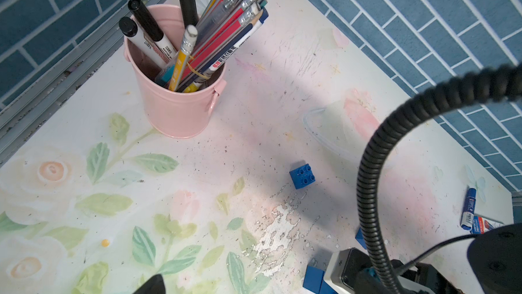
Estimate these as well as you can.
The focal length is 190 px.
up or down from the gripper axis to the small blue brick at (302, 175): Down
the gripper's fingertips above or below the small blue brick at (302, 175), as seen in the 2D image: Below
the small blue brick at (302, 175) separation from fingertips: 250mm
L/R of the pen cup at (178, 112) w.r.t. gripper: Left
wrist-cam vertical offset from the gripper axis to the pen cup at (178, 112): Up 39mm
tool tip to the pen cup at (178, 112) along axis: 155mm
